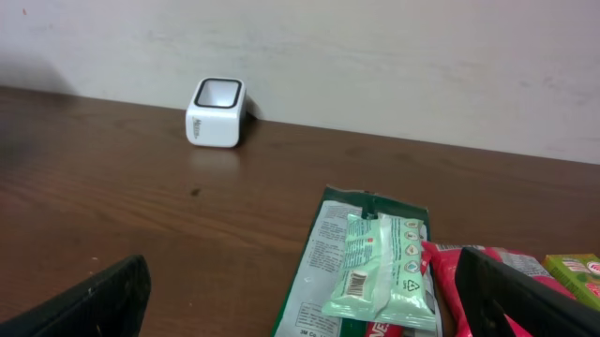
Please tell me the depth of the surface at (277, 35) as seen from the camera. In centimetres, please.
Answer:
55
Along the viewing direction, how far away is the surface at (532, 65)? In centimetres, please.
Answer:
50
Checking: how far is the surface at (475, 51) from my camera right now? In centimetres, please.
Answer:
51
distance from camera to the surface at (142, 170)? In centimetres, please.
Answer:
44
So how far is the surface at (172, 95) from the surface at (17, 86)? In centimetres, please.
Answer:
39
Going by depth from the camera, is the surface at (172, 95) the nearer one relative to the surface at (523, 216)? Answer yes or no.
Answer:
No.
